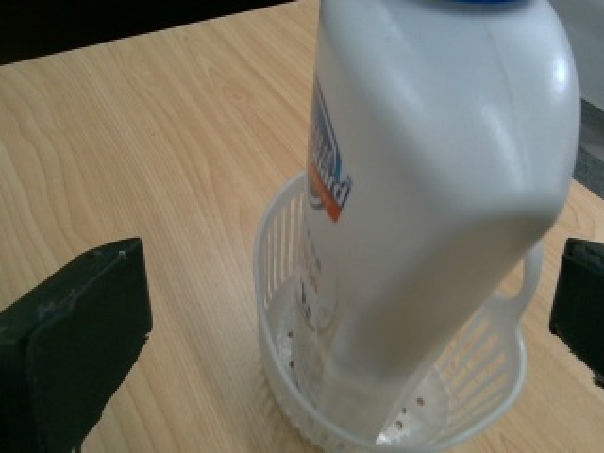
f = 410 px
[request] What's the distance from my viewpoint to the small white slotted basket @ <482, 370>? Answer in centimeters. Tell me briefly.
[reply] Close to 17.3cm.
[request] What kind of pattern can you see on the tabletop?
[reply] Light wood grain
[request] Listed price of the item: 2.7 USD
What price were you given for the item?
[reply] The listed price is 2.7 USD.
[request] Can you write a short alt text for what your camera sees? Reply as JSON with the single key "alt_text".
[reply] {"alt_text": "A white plastic bottle standing in a white slotted basket on a wooden table, with dark gripper fingers at either side"}
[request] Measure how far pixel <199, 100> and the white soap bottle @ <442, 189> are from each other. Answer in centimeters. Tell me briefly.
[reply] Best guess: 37.1cm.
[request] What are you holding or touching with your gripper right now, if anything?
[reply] Nothing, as far as I can see
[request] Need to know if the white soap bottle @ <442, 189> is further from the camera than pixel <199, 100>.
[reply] No.
